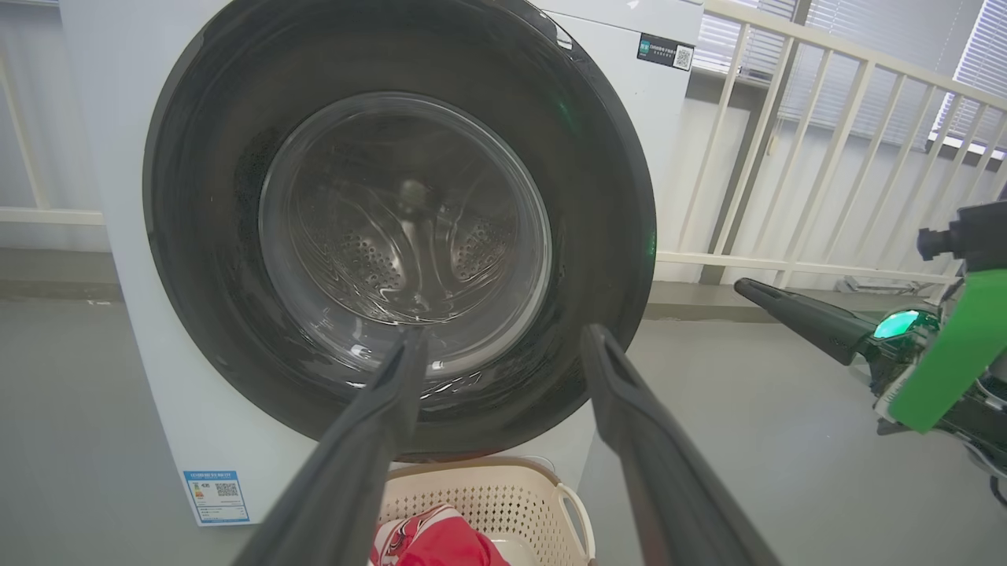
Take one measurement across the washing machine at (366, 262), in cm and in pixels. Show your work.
Physical size ≈ 56.5 cm
Edges: (116, 262), (653, 262)
Size in pixels = 653 - 116 = 537 px
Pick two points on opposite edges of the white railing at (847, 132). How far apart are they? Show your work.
Physical size ≈ 96.8 cm
Edges: (819, 272), (865, 48)
Size in pixels = sqrt((865 - 819)^2 + (272 - 48)^2) = 229 px
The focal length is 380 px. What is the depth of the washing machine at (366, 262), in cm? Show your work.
Distance = focal length * physical size / size in pixels = 380 * 56.5 / 537 = 40.0 cm
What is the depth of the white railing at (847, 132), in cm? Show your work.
Distance = focal length * physical size / size in pixels = 380 * 96.8 / 229 = 160.6 cm
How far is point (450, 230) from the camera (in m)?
0.492
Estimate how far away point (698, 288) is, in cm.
181.2
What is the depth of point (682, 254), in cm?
165.2
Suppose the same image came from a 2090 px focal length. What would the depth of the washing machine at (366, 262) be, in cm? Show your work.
Distance = focal length * physical size / size in pixels = 2090 * 56.5 / 537 = 219.9 cm
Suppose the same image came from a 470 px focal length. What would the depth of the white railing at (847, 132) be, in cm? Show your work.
Distance = focal length * physical size / size in pixels = 470 * 96.8 / 229 = 198.7 cm
